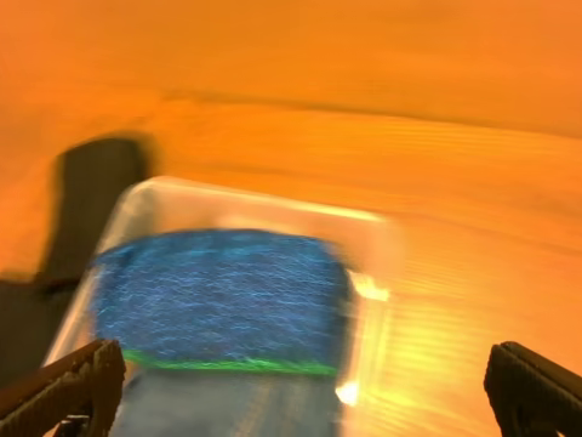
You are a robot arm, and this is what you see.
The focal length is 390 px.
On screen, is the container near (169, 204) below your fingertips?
no
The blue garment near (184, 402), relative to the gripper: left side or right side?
left
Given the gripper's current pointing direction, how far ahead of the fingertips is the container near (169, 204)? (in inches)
12.5
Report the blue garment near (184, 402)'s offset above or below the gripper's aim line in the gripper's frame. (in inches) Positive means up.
-9.9
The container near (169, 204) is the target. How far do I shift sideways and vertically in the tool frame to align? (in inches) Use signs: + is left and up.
5.8, -3.7
